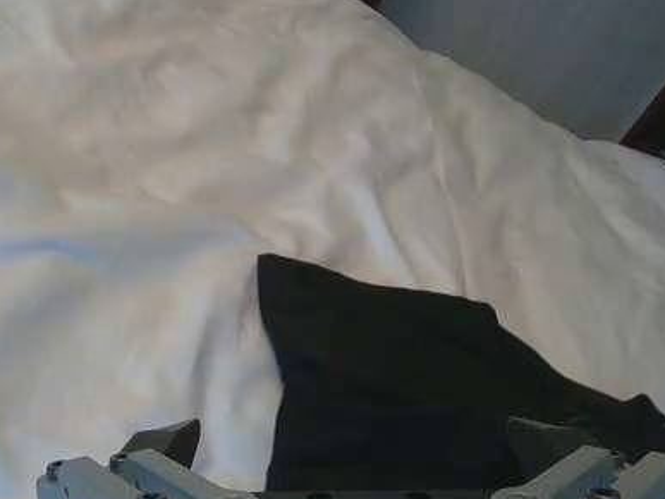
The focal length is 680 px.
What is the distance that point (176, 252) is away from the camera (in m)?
0.41

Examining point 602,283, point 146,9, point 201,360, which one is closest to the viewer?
point 201,360

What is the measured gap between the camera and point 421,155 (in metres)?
0.81

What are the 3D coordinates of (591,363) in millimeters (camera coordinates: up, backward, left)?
(-101, -592, -227)

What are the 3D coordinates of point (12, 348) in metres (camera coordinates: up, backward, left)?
(-0.043, -0.289, 0.139)

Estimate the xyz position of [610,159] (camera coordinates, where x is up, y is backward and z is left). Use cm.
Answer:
(20.7, -158.0, -64.3)

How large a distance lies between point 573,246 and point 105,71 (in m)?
0.58

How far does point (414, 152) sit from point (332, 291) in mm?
397

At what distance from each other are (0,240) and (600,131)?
12.536 feet

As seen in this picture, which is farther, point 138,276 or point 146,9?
point 146,9

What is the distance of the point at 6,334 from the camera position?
0.29 meters

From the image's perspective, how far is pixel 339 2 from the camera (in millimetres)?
1329

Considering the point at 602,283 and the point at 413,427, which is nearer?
the point at 413,427

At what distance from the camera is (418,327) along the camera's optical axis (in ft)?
1.53

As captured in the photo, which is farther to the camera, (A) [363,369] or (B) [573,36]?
(B) [573,36]

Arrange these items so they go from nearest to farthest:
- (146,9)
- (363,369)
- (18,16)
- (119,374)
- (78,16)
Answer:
(119,374) < (363,369) < (18,16) < (78,16) < (146,9)

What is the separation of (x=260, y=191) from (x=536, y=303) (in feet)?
0.94

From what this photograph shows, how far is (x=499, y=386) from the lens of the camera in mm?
463

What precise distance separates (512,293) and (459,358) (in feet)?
0.62

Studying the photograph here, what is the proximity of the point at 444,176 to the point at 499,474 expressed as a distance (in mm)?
457

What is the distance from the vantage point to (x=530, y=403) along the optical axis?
47.1 cm

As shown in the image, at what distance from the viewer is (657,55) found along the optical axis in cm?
353.2

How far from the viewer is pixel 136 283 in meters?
0.37
